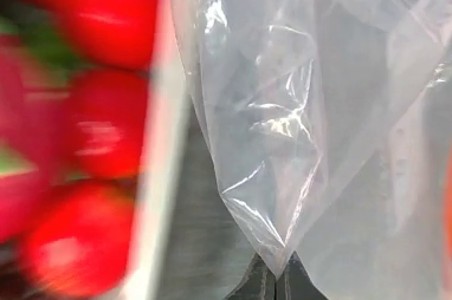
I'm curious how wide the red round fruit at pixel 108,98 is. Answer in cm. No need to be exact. 4 cm
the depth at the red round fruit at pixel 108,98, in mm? 307 mm
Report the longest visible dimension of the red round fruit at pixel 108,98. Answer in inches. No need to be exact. 3 in
